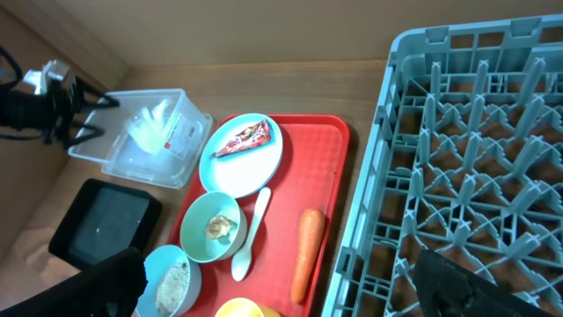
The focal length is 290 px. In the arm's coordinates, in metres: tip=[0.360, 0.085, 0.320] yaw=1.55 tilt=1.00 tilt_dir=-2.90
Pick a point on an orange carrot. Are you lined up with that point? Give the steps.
Orange carrot: at (311, 227)
Going straight down, the gripper lands at: (379, 305)
Gap right in the picture ≈ -0.074 m
Gap up in the picture ≈ 0.100 m
Picture right, in the arm's axes = (cos(yaw), sin(yaw)) = (cos(1.55), sin(1.55)) = (0.021, 1.000)
Picture up, in the arm's axes = (-sin(yaw), cos(yaw)) = (-1.000, 0.021)
Move = gap right · picture right + gap up · picture up = -0.074 · (0.021, 1.000) + 0.100 · (-1.000, 0.021) = (-0.102, -0.072) m
Target = tip + move = (0.360, 0.085) + (-0.102, -0.072) = (0.258, 0.013) m
Length of the move = √((-0.102)² + (-0.072)²) = 0.125 m
Lined up (within 0.02 m)? 0.125 ≥ 0.02, so no
